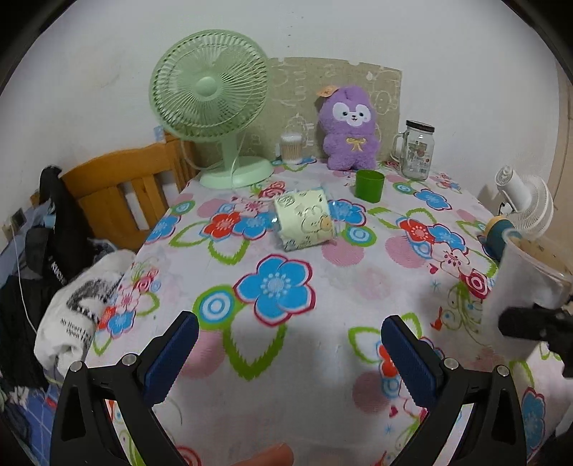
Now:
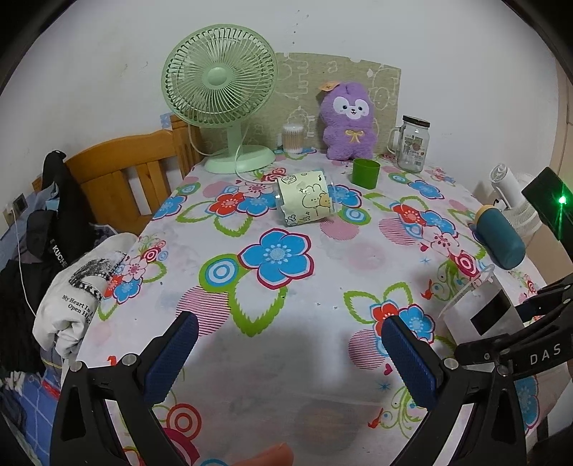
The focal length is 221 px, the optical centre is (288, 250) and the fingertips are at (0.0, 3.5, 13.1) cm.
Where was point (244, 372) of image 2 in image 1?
[242, 417]
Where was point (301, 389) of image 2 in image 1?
[302, 435]
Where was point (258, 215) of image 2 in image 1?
[255, 238]
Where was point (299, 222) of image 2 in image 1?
[299, 246]
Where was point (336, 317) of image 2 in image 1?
[339, 357]
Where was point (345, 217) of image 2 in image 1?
[349, 238]
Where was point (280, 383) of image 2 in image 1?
[280, 428]
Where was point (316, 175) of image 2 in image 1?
[316, 196]
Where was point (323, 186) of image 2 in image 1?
[324, 208]
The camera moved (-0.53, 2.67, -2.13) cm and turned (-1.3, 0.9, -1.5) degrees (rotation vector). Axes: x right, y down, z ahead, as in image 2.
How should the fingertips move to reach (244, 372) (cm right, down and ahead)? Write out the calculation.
In image 1: (242, 417)
Lens distortion: too large to triangulate
Depth by eye ≈ 15.2 cm
Right of the camera ≈ -3.4 cm
Down from the camera ≈ 9.6 cm
From the fingertips = (right, down, depth) - fingertips = (-3.4, 9.6, 15.2) - (0.0, 3.5, 13.1) = (-3.4, 6.1, 2.1) cm
Would closing now pinch that exact spot? no
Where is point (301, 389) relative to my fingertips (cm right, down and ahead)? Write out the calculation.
In image 1: (302, 435)
Lens distortion: too large to triangulate
Depth by eye ≈ 14.2 cm
Right of the camera ≈ 1.0 cm
Down from the camera ≈ 10.4 cm
From the fingertips = (right, down, depth) - fingertips = (1.0, 10.4, 14.2) - (0.0, 3.5, 13.1) = (1.0, 6.9, 1.1) cm
Would closing now pinch that exact spot? no
